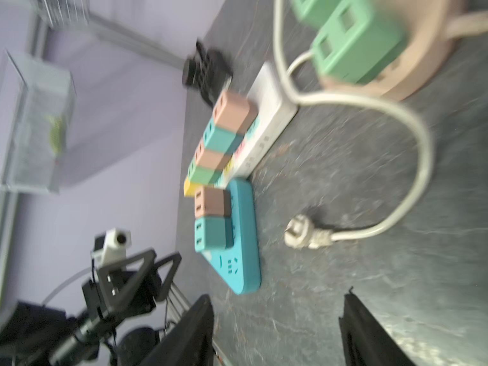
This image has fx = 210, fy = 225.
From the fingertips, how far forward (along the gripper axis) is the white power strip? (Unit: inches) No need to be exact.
around 8 in
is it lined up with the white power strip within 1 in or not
no
